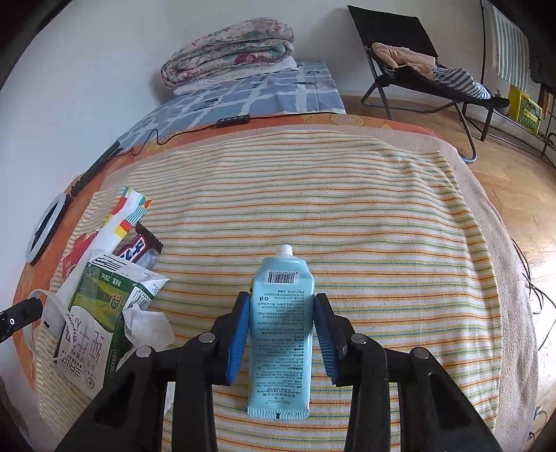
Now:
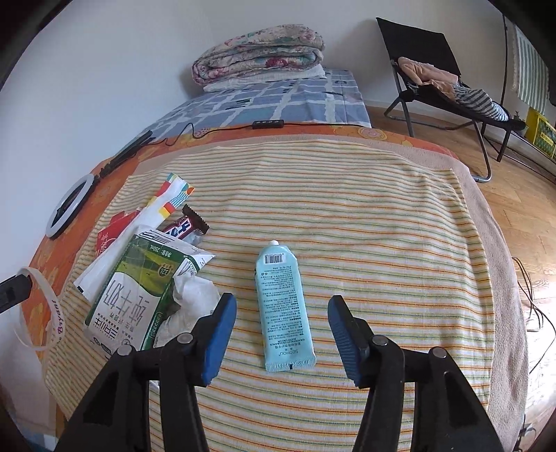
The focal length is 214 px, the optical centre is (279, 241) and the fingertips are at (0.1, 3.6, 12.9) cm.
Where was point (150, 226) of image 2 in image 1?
[104, 250]
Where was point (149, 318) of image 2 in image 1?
[106, 356]
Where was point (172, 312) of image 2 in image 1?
[126, 349]
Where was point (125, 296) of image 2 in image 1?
[83, 331]
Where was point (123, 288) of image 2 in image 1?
[81, 323]
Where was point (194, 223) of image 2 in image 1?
[148, 242]
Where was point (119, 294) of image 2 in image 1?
[78, 330]
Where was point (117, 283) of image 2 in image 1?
[75, 318]
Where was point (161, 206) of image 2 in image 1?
[117, 225]
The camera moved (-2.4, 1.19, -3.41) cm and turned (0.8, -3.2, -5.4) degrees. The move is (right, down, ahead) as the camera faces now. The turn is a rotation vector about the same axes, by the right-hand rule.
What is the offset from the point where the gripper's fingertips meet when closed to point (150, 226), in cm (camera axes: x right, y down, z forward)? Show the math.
Match in image 1: (104, 250)
Lens distortion: too large to triangulate
Estimated depth: about 20.0 cm
Right of the camera: about -13.9 cm
Down from the camera: about -1.6 cm
Offset = (right, down, depth) - fingertips = (-13.9, -1.6, 20.0) - (0.1, 3.6, 12.9) = (-14.0, -5.2, 7.1) cm
Would the fingertips close on that exact spot? no
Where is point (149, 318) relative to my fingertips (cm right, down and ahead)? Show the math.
Match in image 1: (106, 356)
Lens distortion: too large to triangulate
Estimated depth: about 13.8 cm
Right of the camera: about -10.2 cm
Down from the camera: about 6.0 cm
Offset = (right, down, depth) - fingertips = (-10.2, 6.0, 13.8) - (0.1, 3.6, 12.9) = (-10.3, 2.4, 0.9) cm
Would the fingertips close on that exact spot? no
